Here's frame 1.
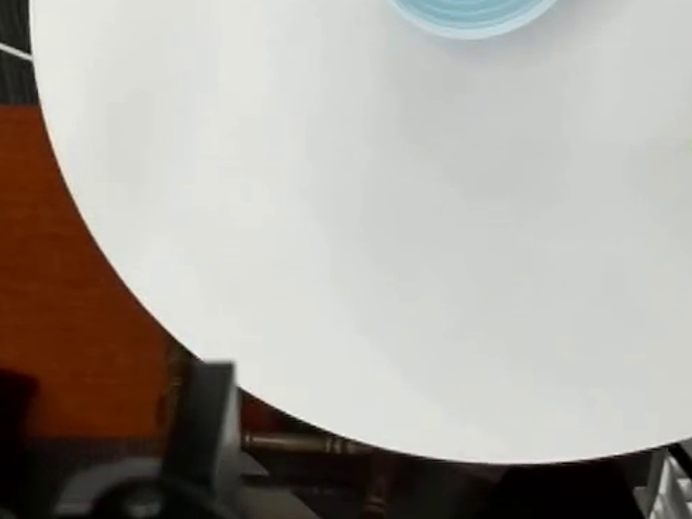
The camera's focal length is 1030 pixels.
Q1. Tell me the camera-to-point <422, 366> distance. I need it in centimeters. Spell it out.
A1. Seventy-one centimetres.

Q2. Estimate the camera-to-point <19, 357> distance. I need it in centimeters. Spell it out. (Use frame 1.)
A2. One hundred sixty centimetres.

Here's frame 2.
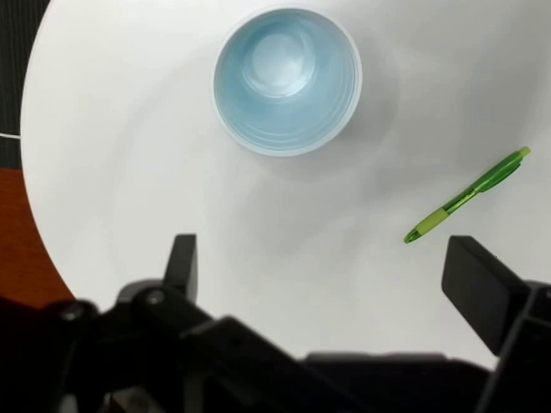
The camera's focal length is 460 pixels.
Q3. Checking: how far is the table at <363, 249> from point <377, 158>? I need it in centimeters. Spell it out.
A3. Ten centimetres.

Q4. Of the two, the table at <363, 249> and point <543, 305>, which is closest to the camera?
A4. Point <543, 305>.

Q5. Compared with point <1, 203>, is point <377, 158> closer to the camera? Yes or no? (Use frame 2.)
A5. Yes.

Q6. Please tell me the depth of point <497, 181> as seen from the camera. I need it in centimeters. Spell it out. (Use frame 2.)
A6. Forty-five centimetres.

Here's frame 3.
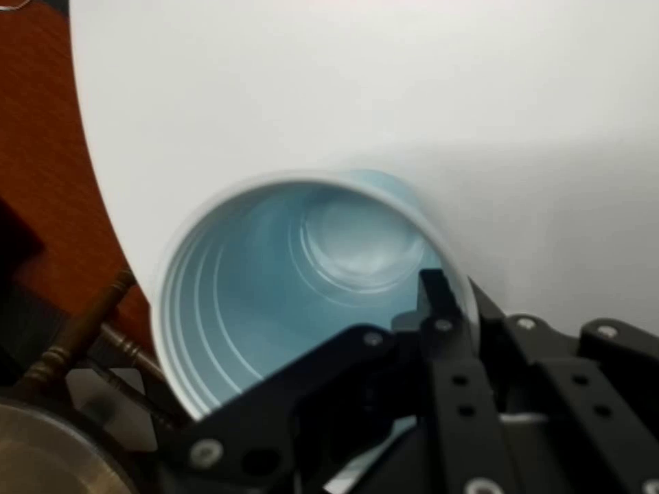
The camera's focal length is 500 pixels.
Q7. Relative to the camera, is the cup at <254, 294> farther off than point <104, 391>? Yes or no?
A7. No.

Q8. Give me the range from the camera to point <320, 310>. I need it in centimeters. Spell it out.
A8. Twenty-four centimetres.

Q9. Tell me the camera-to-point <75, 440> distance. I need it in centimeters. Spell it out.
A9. Fifty-five centimetres.

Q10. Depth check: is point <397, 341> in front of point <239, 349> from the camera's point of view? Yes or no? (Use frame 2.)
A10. No.

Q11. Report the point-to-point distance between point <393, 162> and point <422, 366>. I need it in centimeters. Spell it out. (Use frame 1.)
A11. Sixteen centimetres.

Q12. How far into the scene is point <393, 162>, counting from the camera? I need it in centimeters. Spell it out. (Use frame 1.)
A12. Sixty-two centimetres.

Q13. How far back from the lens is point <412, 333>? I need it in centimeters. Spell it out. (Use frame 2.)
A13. Fifty-three centimetres.

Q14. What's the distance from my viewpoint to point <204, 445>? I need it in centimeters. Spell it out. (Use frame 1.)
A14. Thirteen centimetres.

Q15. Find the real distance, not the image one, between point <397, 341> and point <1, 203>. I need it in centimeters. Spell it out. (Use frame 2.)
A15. One hundred thirteen centimetres.

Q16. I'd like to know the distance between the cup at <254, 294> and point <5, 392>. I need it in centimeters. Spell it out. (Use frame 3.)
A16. Fifty centimetres.

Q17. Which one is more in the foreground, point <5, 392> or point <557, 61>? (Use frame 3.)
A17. Point <557, 61>.

